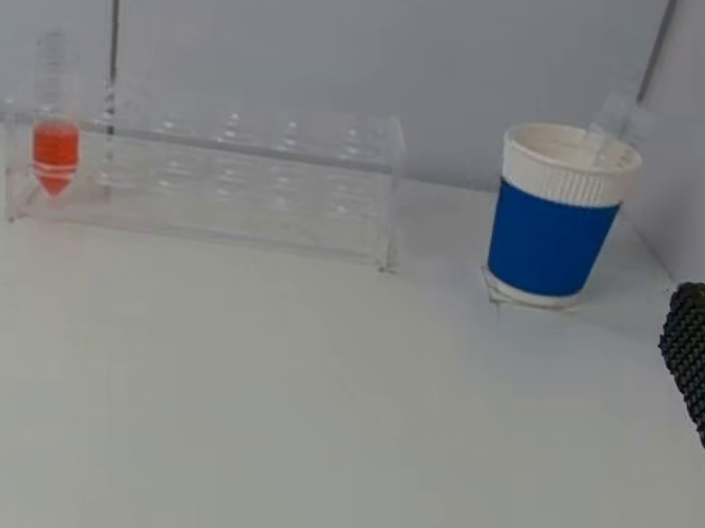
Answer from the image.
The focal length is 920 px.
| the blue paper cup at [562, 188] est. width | 6 centimeters |
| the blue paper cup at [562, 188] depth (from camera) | 50 centimeters |
